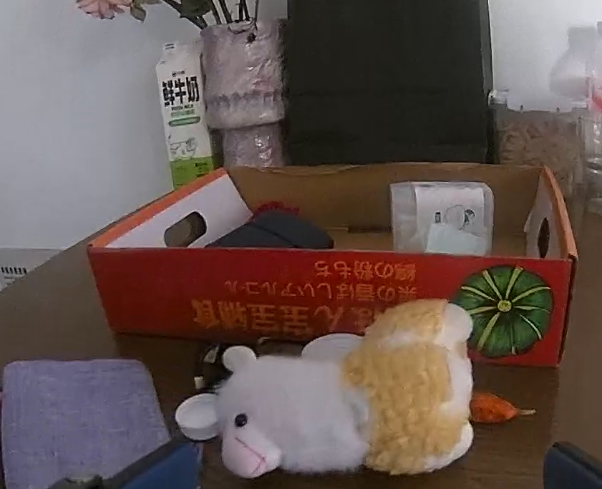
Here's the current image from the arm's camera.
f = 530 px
<question>is pixel column 523, row 237 more distant from the lens than pixel column 322, row 423</question>
<answer>yep</answer>
<question>How far is pixel column 552, row 348 from me, looking through this camera (centimeters)?</question>
<answer>The camera is 27.9 centimetres from pixel column 552, row 348.</answer>
<question>From where this photo was taken, how far away is pixel column 274, row 146 (centimeters)?</question>
<answer>That's 74.3 centimetres.</answer>
